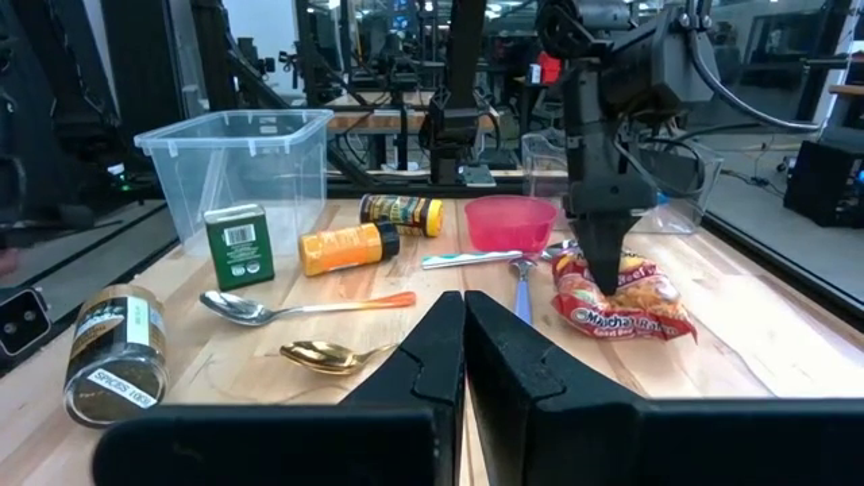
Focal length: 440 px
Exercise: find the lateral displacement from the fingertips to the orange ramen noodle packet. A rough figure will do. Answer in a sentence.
The arm's lateral step to align the jaws with the orange ramen noodle packet is 0.17 metres to the right.

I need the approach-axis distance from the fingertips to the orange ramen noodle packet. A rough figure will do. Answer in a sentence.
Projected onto the approach axis, the distance from the fingertips to the orange ramen noodle packet comes to 0.23 metres.

